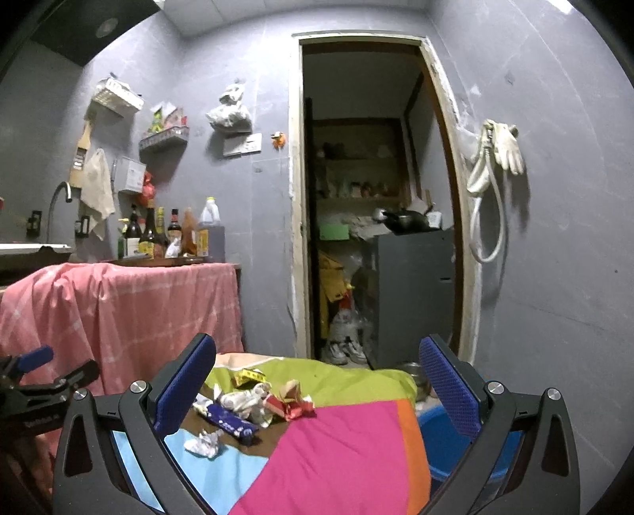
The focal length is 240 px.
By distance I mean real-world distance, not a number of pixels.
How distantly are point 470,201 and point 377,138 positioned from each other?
1.603 metres

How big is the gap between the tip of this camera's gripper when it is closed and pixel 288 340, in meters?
0.850

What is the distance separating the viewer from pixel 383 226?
6.635 feet

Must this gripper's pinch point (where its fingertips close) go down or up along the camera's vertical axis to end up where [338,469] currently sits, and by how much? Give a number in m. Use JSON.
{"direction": "down", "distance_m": 0.209}

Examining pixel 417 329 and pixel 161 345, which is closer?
pixel 161 345

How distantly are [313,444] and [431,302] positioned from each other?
3.787 ft

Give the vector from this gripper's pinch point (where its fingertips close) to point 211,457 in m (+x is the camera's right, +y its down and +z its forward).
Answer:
(-0.131, 0.208, 0.084)

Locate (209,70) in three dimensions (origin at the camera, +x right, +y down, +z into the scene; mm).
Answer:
(-582, -1070, 930)

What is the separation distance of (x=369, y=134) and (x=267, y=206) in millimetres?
1739

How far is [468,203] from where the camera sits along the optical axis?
0.831m

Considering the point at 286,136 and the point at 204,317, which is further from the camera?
the point at 286,136

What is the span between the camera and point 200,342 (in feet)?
0.317

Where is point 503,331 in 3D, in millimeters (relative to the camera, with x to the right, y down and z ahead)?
(768, 273, 739)

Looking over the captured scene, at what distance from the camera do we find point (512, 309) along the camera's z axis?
68.9 cm

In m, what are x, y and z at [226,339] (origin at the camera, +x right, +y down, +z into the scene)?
(-0.286, 0.245, 0.727)

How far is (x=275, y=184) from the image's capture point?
35.98 inches

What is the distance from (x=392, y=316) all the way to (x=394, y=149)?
1642 mm

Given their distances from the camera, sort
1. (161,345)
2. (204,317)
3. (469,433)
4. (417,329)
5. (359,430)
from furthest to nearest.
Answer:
1. (417,329)
2. (204,317)
3. (161,345)
4. (359,430)
5. (469,433)

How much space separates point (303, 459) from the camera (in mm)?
234

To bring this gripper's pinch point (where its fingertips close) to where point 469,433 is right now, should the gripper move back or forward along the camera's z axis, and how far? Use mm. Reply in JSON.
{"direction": "back", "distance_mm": 73}

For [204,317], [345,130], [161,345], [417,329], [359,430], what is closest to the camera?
[359,430]

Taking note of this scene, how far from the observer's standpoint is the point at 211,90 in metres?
0.927

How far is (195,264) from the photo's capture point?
64.1 cm

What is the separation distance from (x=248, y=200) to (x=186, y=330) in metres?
0.575

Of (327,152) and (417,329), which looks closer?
(417,329)

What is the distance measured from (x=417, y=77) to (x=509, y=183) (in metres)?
1.332

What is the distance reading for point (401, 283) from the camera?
1.229 metres
